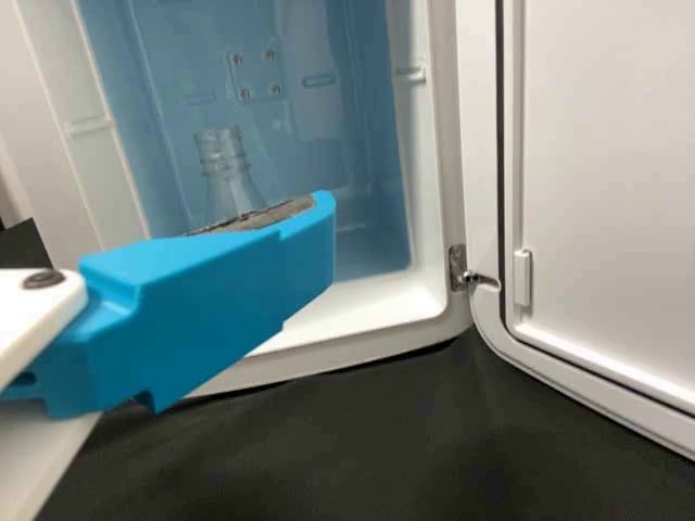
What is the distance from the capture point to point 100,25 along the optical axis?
339 millimetres

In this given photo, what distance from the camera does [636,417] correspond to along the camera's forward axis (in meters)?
0.24

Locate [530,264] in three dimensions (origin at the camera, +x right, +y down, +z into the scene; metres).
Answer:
(0.107, 0.002, 0.271)

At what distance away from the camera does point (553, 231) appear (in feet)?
0.83

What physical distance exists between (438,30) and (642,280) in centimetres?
16.8

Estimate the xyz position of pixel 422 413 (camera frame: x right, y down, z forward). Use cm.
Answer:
(4.8, 9.1, 28.6)

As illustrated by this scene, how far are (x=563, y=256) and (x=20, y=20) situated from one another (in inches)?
11.76

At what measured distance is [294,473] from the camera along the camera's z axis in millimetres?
260

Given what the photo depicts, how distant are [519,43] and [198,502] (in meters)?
0.29

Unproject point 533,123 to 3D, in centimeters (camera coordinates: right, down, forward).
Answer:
(9.7, -7.0, 24.2)

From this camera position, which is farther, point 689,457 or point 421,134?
point 421,134

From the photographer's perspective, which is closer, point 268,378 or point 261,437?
point 261,437

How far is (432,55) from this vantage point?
270mm

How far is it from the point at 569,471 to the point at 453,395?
0.254 ft

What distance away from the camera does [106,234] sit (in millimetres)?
291

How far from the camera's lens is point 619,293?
232 mm

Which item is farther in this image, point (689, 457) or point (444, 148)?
point (444, 148)

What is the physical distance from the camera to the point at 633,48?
193 mm

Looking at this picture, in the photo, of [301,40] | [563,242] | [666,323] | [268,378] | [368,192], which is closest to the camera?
[666,323]

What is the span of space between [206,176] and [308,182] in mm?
139

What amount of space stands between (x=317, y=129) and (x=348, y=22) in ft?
0.32

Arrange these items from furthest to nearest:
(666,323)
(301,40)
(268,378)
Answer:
(301,40) > (268,378) > (666,323)

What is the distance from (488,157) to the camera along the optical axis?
267mm
